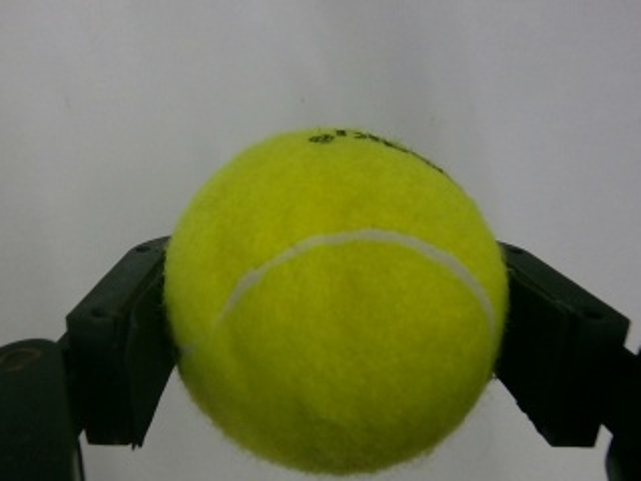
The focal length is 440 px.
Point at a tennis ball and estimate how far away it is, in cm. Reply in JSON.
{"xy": [337, 273], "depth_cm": 6.3}
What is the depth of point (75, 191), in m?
0.178
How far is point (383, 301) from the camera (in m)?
0.063
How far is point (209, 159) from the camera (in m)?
0.187
